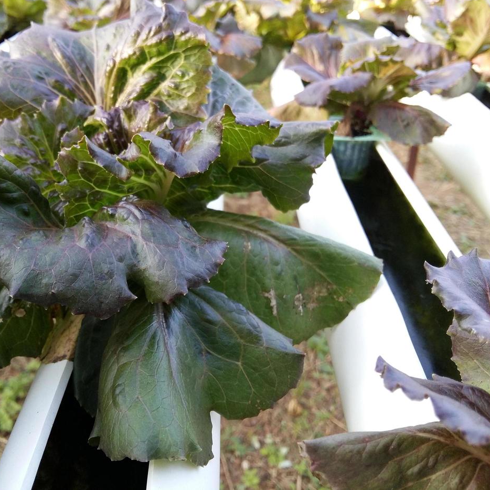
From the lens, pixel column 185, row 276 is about 43.4 centimeters away.
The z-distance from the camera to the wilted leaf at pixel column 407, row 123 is 76.7 centimeters.
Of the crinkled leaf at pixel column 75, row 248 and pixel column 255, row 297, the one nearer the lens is the crinkled leaf at pixel column 75, row 248.
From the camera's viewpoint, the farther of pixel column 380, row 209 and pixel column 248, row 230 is pixel column 380, row 209.
